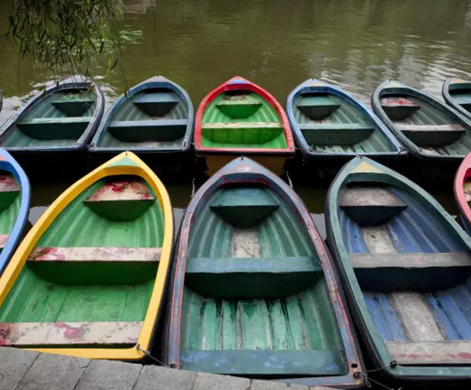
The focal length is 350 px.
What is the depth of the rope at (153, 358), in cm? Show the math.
Opposite edges: (136, 343), (171, 367)
Physical span ≈ 27.6 cm
Span in the image = √((171 − 136)² + (367 − 343)²) = 42 px
Depth = focal length × physical span ÷ span in the image = 350 × 27.6 ÷ 42 = 230.0 cm
